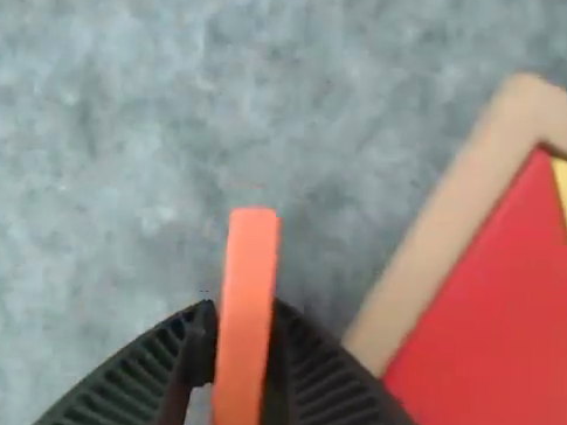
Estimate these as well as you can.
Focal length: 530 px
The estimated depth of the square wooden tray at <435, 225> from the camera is 10.9 centimeters.
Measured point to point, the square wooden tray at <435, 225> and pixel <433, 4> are 4.5 centimeters apart.
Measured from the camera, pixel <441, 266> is 10.9 centimeters away.
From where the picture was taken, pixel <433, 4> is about 11.1 centimeters away.
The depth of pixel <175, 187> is 11.8 centimeters.
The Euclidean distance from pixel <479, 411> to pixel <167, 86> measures 9.5 centimeters.
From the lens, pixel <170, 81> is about 11.6 centimeters away.
